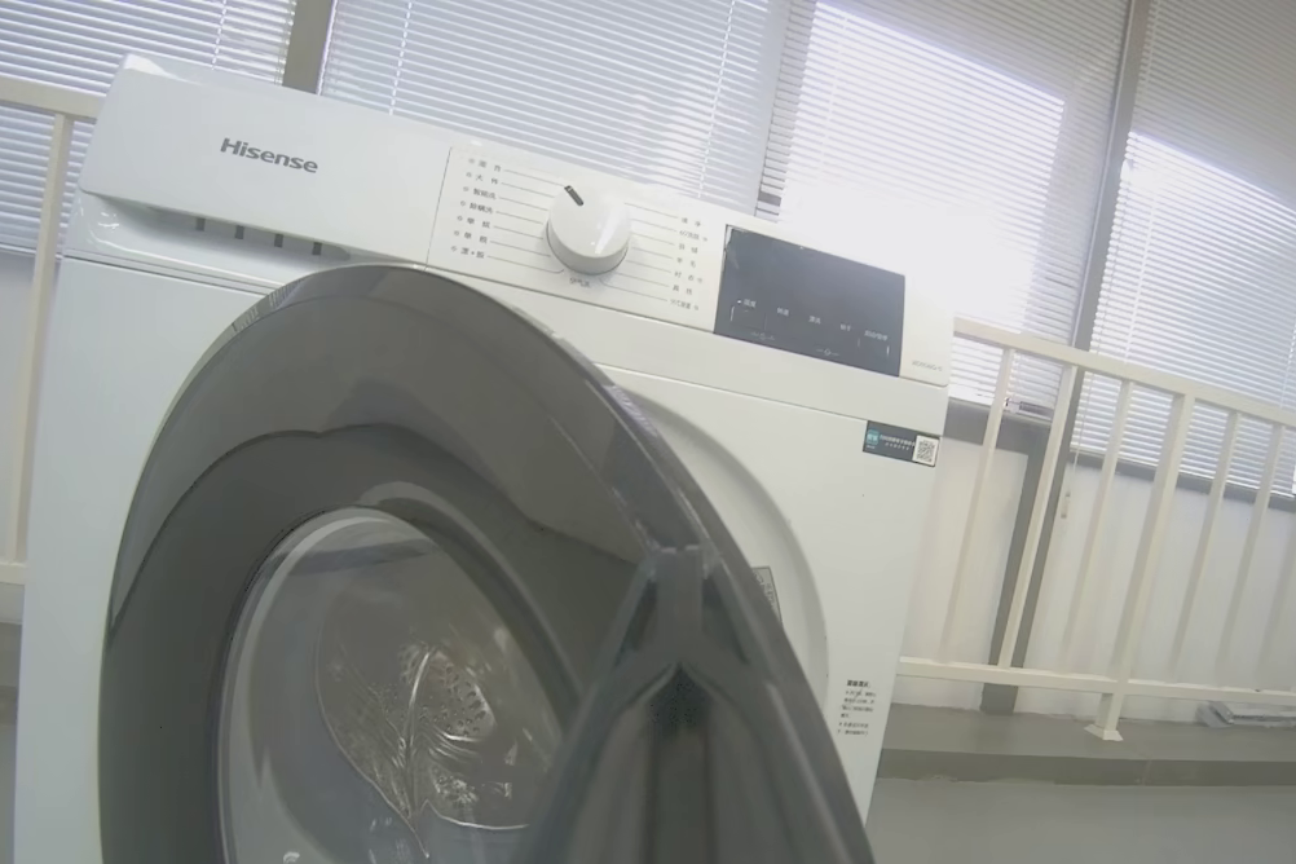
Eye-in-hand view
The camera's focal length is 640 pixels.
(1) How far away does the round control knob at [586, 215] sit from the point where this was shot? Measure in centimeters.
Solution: About 39.9 cm
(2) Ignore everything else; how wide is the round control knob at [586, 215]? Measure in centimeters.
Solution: About 5.1 cm
